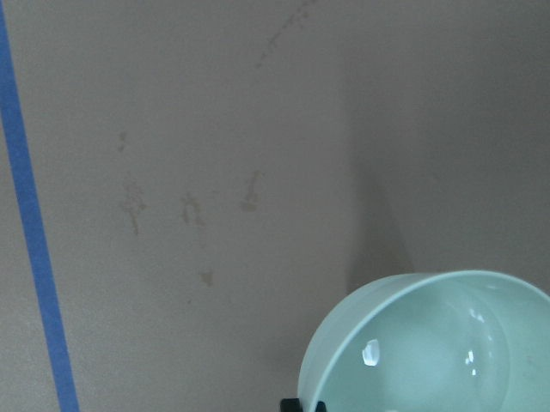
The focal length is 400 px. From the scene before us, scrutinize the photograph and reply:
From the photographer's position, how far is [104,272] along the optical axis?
8.18 inches

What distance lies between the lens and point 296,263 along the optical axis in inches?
8.40

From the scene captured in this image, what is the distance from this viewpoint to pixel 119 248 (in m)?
0.206

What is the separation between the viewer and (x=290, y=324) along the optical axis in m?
0.218

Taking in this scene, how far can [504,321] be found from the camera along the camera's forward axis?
0.191m

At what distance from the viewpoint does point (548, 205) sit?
21.7 cm

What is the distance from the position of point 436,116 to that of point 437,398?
0.145m

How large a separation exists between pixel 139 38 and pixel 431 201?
0.170 metres

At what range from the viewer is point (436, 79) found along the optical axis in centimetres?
20.4

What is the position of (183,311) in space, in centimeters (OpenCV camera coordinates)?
(-4.9, 5.5, 21.3)

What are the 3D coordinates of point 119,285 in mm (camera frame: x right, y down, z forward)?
(-81, 41, 209)

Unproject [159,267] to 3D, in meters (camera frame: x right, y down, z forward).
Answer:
(-0.061, 0.031, 0.209)

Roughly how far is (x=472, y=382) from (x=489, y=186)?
0.333ft

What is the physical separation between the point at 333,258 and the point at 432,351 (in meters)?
0.067

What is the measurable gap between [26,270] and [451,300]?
216 mm

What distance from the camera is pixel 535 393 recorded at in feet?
0.602

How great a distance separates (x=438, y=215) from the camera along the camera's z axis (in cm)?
21.4

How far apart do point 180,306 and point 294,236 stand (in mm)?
71
